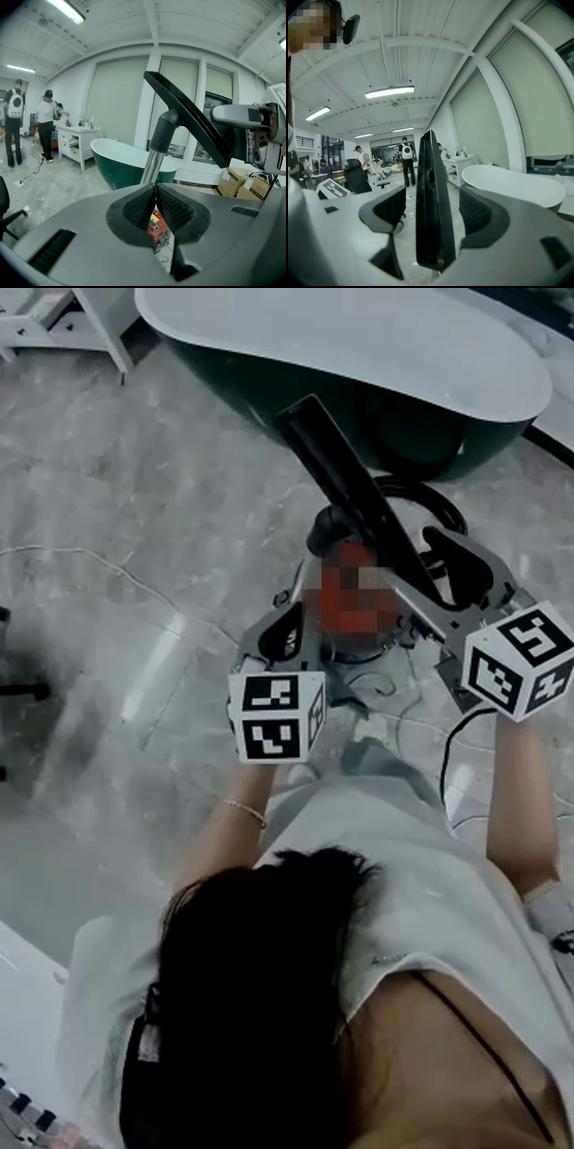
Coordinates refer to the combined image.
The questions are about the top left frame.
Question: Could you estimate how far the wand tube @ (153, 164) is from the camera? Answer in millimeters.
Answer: ~155 mm

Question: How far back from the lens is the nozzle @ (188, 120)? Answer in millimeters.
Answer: ~131 mm

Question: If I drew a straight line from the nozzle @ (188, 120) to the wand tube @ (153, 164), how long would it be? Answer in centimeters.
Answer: ~10.3 cm

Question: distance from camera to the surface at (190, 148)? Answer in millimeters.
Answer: ~1303 mm

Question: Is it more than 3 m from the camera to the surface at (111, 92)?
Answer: No

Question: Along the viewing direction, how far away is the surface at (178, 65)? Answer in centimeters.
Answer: ~124.4 cm

